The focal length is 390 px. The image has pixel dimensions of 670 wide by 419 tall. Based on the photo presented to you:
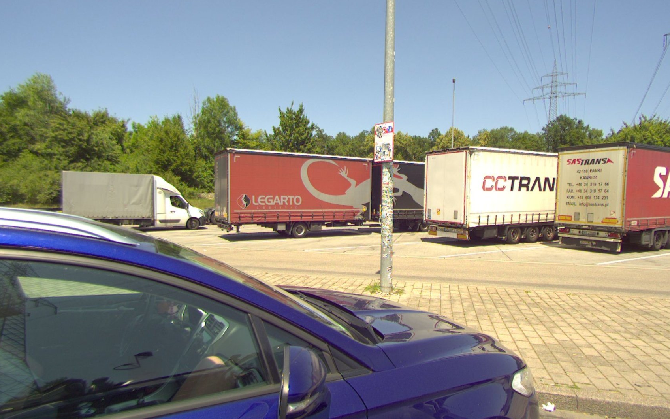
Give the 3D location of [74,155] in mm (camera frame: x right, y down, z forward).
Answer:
(-24150, -4817, 36240)

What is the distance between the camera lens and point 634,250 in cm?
1470

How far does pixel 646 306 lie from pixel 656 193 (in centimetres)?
1320

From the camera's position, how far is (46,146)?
3576 centimetres

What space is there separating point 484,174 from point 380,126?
1124 centimetres

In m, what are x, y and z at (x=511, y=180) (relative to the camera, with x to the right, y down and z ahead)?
(7.86, -1.22, 17.30)

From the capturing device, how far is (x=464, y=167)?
15.8 m

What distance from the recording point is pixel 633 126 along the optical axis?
129 ft

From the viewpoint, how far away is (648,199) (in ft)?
50.7

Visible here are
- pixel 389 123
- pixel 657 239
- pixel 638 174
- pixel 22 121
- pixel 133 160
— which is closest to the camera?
pixel 389 123

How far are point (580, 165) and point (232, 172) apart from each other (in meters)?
14.4

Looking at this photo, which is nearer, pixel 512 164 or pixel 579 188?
pixel 579 188

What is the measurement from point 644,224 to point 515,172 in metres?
5.10

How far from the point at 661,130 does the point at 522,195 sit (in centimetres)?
3054

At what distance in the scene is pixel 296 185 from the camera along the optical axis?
1900 cm

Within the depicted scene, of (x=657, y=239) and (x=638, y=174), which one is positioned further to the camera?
(x=657, y=239)

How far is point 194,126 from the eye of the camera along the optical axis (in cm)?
4124

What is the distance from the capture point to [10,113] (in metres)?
43.1

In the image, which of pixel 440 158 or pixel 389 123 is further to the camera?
pixel 440 158

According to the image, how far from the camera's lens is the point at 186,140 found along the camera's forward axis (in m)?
37.6

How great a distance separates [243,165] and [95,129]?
29.9m

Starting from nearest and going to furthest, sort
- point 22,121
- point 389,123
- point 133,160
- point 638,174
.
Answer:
point 389,123 → point 638,174 → point 133,160 → point 22,121

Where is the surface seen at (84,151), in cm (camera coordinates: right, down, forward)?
(-2334, -515, 3638)
